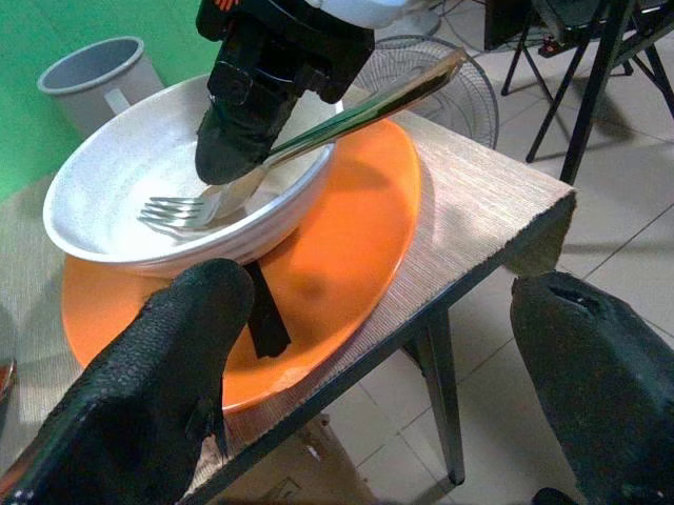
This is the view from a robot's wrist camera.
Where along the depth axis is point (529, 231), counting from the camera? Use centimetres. Close to 21.7 centimetres.
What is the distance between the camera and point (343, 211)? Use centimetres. Its depth is about 23.8 centimetres.
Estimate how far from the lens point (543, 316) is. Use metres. Around 0.085 metres.
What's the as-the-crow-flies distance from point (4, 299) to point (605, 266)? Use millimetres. Approximately 952 millimetres.
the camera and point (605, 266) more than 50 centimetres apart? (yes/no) Yes.
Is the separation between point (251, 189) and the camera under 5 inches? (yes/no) No.
